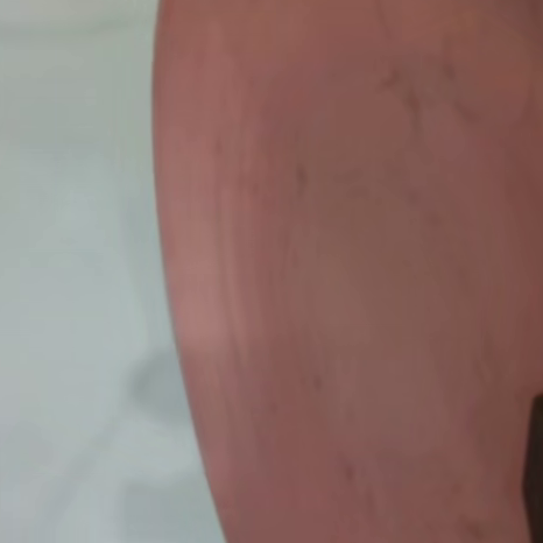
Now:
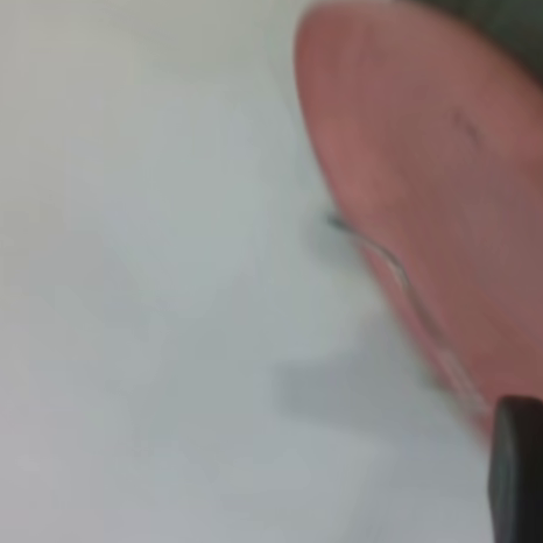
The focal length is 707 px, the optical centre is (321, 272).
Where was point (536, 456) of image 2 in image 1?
on the gripper
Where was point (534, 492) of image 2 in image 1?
on the gripper
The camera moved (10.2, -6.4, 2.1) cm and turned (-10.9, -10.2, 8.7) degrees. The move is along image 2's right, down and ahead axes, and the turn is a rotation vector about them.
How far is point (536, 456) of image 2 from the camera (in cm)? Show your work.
Match in image 1: it moves with the camera, so can't triangulate
Estimated depth ≈ 10.2 cm
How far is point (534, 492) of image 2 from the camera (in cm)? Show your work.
Match in image 1: it moves with the camera, so can't triangulate
Estimated depth ≈ 9.4 cm
